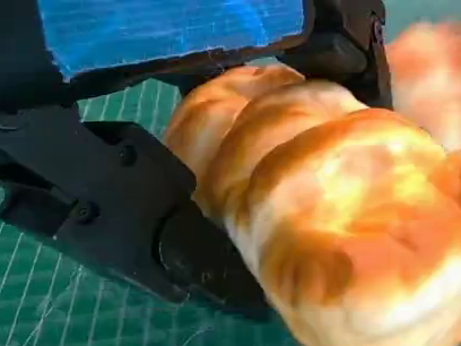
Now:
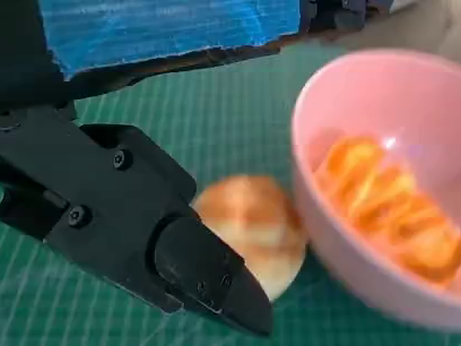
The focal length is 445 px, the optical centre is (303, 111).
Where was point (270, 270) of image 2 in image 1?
out of view
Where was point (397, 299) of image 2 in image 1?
out of view
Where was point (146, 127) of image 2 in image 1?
hidden
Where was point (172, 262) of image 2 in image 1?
on the gripper
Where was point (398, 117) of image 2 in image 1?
out of view
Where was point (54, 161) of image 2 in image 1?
on the gripper
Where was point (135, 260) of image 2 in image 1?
on the gripper
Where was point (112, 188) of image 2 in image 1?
on the gripper
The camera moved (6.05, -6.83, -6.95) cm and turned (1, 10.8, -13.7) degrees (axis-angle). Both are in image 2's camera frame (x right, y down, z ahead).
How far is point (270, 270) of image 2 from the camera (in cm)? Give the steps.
Match in image 1: out of view, so can't triangulate
Depth by eye ≈ 25.2 cm
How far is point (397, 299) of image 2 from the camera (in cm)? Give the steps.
Match in image 1: out of view, so can't triangulate
Depth by eye ≈ 21.5 cm
